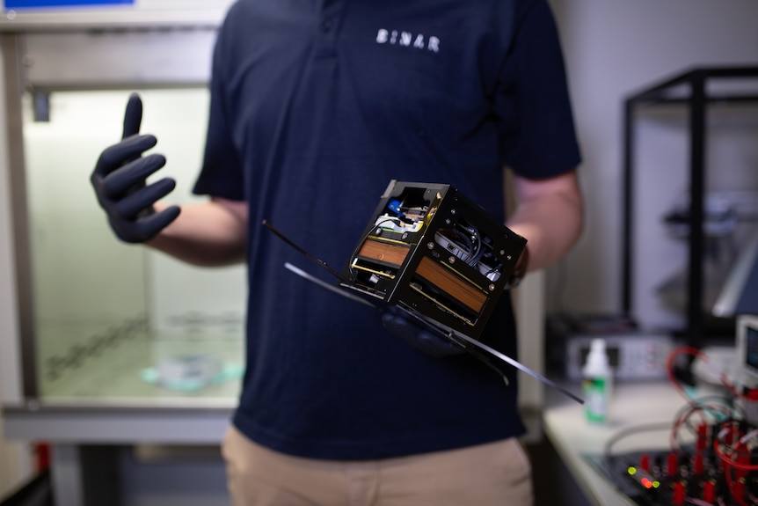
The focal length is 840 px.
1. Estimate depth: the surface at (203,328).
1.899 m
2. camera to the glass panel at (116,282) distance pls
1.815 m
3. By how much does the camera's distance to the spray bottle at (597,382) exceed its distance to the surface at (564,146)?
0.344 m
4. How far does the camera sit from the dark blue glove at (132,181)?
0.962 m
5. Tell me how far into the scene the surface at (536,93) sits, measured from the camera.
1.067 m
